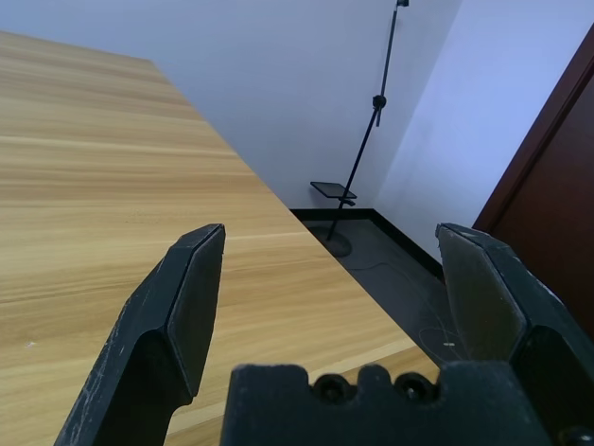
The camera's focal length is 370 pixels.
Let me know whether the thin black stand at (379, 101) is farther from the camera than 5 feet. (yes/no)
=> Yes.
From this vantage point, how far off is pixel (302, 164)? Roughly is fine.
=> I'd estimate 6 feet.
How far is pixel (74, 22) from me, looking through this camera? Roughly is fine.
=> 4 feet or so.
distance from camera to the dark brown door at (562, 185)? Roughly is fine.
=> Its depth is about 6 feet.
Depth reading at pixel (130, 115)? Roughly is fine.
=> It's about 2 feet away.
